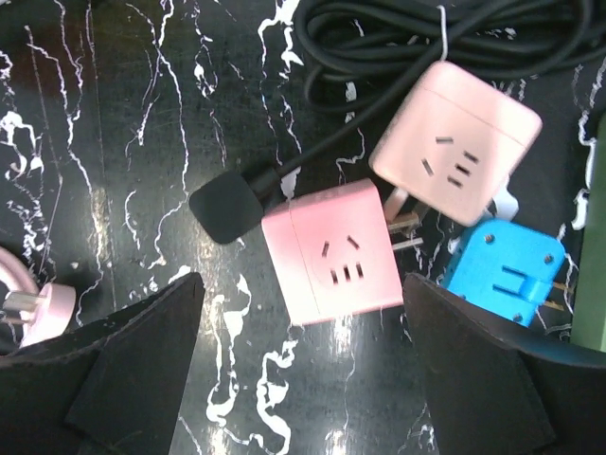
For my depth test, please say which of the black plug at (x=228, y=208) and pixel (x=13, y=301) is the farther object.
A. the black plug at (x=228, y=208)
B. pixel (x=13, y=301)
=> B
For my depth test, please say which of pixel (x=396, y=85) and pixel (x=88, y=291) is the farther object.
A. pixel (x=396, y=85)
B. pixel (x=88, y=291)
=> B
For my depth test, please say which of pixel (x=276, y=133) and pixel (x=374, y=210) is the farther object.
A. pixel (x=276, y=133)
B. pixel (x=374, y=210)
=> A
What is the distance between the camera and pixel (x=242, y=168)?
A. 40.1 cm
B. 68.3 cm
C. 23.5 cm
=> C
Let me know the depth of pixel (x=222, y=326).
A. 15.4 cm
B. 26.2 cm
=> B
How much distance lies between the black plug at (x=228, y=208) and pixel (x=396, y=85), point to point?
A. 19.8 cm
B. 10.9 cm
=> B
